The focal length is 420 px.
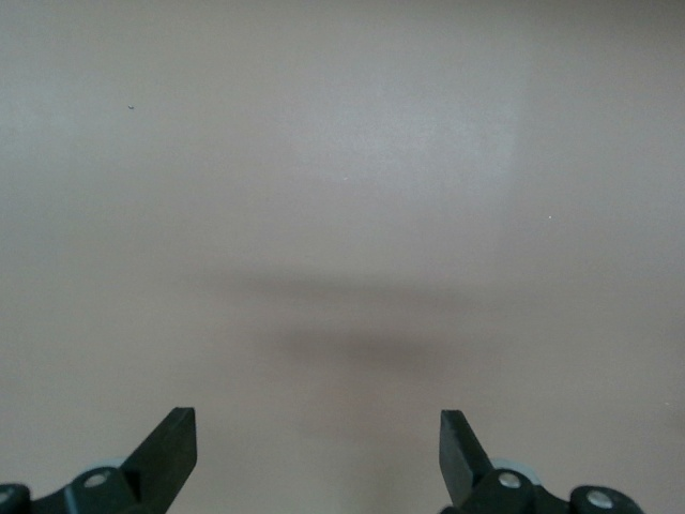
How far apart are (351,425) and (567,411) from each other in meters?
0.309

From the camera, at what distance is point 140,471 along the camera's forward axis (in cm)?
11.6

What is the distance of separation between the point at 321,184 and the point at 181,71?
9.55 inches

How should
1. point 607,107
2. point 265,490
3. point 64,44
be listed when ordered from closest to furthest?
point 607,107, point 64,44, point 265,490

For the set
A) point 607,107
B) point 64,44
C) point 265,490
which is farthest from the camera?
point 265,490

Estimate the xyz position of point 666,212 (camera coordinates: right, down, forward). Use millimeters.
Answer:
(413, -63, 530)

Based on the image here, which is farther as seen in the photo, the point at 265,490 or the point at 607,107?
the point at 265,490

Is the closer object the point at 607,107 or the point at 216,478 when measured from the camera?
the point at 607,107

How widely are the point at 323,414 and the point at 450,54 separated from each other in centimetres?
52.7

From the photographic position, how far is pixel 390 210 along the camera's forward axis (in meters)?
0.560

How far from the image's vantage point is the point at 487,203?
1.796 feet

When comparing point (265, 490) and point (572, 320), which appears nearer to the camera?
point (572, 320)

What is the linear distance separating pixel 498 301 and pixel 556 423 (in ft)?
0.655

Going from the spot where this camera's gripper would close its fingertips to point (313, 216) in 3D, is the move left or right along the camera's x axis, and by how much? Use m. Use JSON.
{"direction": "left", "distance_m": 0.035}

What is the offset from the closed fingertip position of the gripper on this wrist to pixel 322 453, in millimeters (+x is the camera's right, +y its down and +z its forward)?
(-25, 229, 463)

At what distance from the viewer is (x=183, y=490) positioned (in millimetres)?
658

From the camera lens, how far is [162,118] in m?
0.567

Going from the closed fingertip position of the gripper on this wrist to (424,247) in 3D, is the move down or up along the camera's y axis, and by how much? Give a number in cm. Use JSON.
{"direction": "up", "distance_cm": 8.1}

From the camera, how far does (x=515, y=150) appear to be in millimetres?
534

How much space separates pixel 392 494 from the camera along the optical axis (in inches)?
24.74

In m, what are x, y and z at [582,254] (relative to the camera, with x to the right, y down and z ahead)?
(0.315, -0.010, 0.547)

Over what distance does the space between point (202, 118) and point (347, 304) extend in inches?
12.74

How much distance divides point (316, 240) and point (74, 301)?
0.384 meters

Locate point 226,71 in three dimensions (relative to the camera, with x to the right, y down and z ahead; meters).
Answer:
(-0.159, -0.254, 0.549)

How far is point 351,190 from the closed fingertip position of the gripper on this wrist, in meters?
0.427

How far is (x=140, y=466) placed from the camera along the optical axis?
0.116 m

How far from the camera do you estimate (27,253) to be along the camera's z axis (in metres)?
0.617
